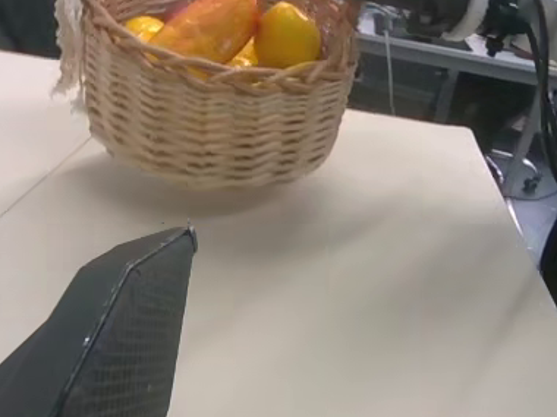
nearer the camera? the point at (481, 350) or the point at (75, 315)
In this photo, of the point at (481, 350) and the point at (75, 315), the one closer to the camera is the point at (75, 315).

What's the distance to the point at (503, 344) from the camera position?
The point at (503, 344) sits 34.4 cm from the camera.

Taking depth into account, what's the distance between the point at (512, 378) and the point at (290, 133)?
The distance separating the point at (512, 378) and the point at (290, 133) is roughly 20.8 cm.

